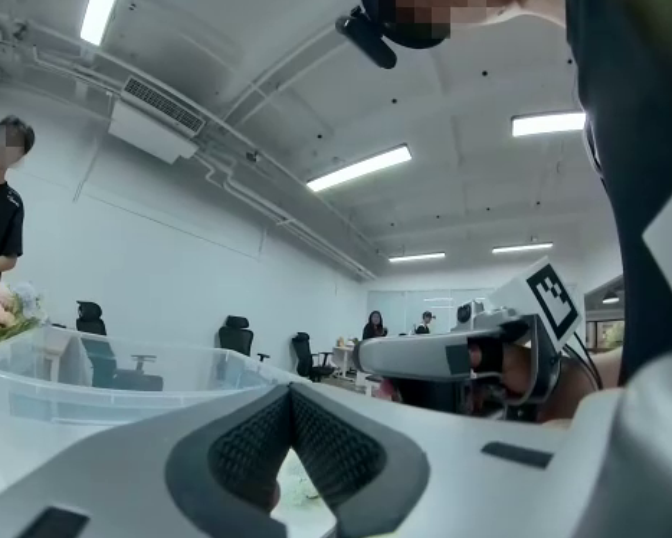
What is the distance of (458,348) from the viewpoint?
0.134 m

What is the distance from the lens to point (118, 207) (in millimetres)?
1631

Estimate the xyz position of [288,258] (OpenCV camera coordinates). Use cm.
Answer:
(-87.0, -20.4, 393.5)

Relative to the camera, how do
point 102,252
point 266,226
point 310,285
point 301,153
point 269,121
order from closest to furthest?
point 102,252
point 269,121
point 301,153
point 266,226
point 310,285

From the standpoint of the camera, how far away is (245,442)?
0.063m

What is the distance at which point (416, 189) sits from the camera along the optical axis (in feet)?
13.031

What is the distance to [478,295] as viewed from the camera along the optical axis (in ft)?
16.461

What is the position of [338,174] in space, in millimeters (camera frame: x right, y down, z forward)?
(56, -1057, 2360)

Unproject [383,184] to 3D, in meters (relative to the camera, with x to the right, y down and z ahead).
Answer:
(0.892, -1.524, 3.886)

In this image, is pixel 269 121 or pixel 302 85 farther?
pixel 269 121

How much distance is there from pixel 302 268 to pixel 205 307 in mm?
2131

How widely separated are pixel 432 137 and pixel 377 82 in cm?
114.4

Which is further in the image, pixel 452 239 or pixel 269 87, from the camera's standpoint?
pixel 452 239

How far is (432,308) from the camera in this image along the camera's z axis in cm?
538.4

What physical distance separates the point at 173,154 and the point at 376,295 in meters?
5.622

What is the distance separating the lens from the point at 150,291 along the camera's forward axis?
190.2 cm

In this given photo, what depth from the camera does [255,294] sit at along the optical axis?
3.220 meters

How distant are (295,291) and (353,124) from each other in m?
2.903

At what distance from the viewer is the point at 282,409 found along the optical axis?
9.1 centimetres

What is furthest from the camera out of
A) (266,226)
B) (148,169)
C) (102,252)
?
(266,226)

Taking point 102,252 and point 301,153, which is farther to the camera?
point 301,153

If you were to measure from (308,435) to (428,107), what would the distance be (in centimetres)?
323.1

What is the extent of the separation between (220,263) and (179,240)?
26.37 inches
